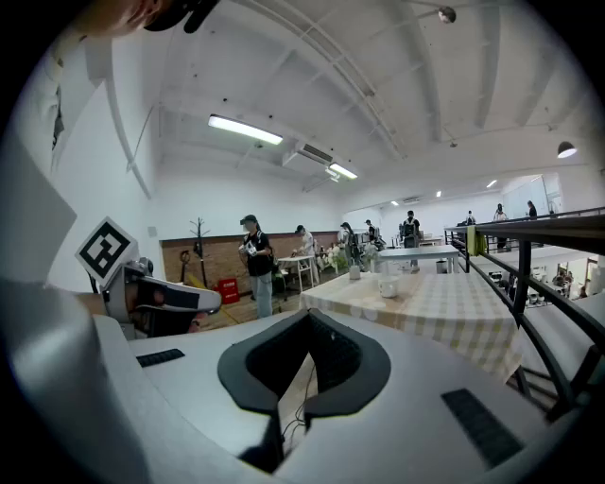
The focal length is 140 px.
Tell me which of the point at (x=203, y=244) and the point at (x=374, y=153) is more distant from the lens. the point at (x=374, y=153)
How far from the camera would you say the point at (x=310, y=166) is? ~6.8 feet
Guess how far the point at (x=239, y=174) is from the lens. ~7.1 feet
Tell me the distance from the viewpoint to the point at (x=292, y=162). ~6.2 feet
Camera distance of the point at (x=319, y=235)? ~11.5 feet
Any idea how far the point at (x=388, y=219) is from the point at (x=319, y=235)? ~8.0 feet
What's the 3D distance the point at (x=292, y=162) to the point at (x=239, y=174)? ~3.2 feet
